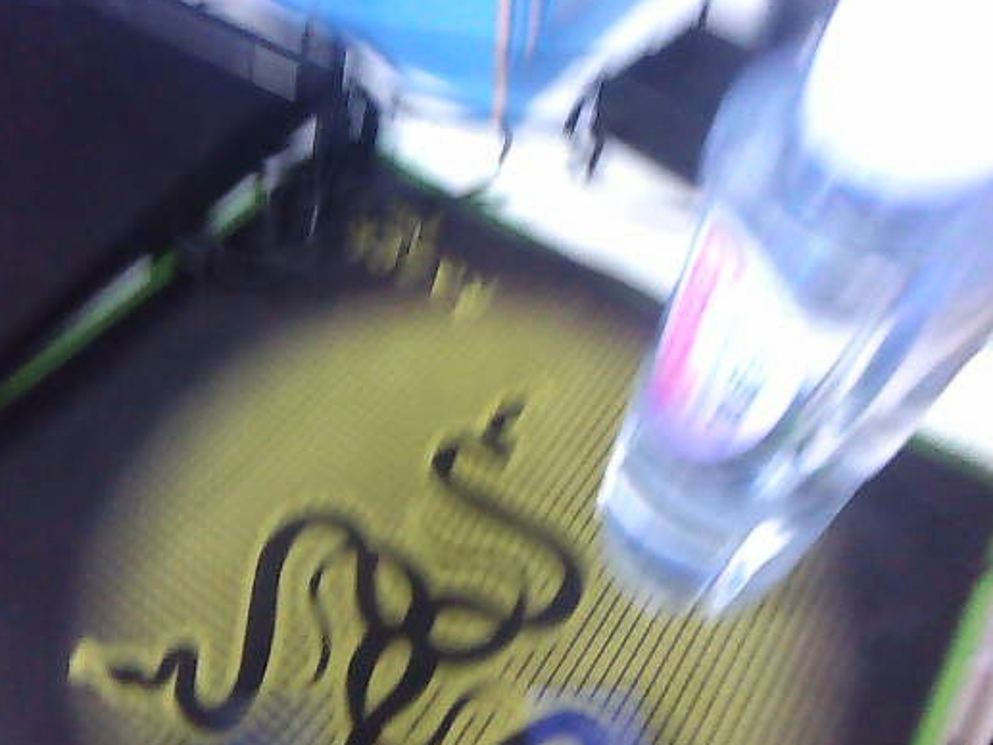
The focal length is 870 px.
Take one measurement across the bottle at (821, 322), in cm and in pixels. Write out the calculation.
Physical size ≈ 5.3 cm
Edges: (699, 226), (926, 405)
Size in the image = √((926 − 699)² + (405 − 226)²) = 289 px
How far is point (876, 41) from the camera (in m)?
0.12
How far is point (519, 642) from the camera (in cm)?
24.4
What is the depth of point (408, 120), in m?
0.37
